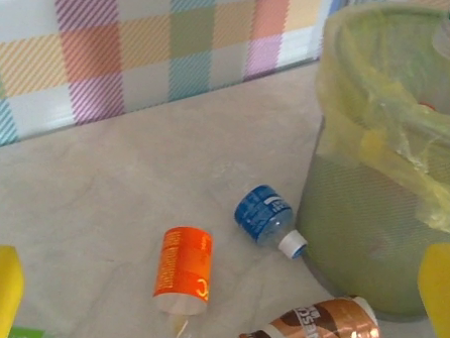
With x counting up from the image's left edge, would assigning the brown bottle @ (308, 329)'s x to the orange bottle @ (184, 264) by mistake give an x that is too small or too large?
too large
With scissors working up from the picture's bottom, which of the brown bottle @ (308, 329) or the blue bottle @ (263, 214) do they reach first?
the brown bottle
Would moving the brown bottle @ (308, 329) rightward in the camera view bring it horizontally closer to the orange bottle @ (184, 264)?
no
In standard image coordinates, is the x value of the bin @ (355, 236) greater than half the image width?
yes
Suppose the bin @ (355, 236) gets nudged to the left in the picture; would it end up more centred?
yes
